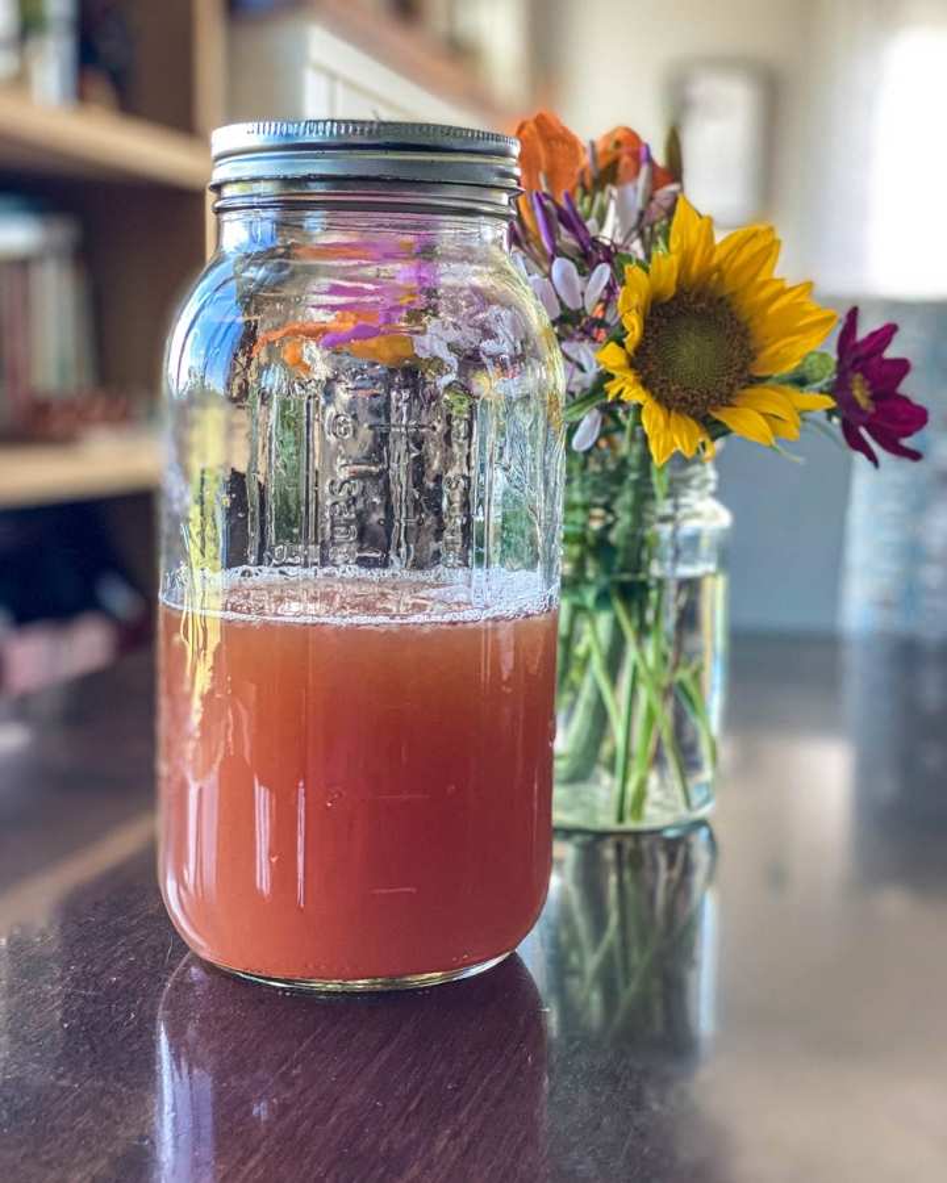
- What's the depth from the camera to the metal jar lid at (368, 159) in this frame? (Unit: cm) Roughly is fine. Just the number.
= 62
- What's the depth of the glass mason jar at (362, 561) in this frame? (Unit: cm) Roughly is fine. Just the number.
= 66
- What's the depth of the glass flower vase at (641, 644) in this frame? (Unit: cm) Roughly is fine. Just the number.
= 78
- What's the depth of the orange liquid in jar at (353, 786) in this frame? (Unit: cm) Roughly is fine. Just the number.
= 64
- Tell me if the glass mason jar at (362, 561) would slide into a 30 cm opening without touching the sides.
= Yes.
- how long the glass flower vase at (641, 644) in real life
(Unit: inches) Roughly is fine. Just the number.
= 5
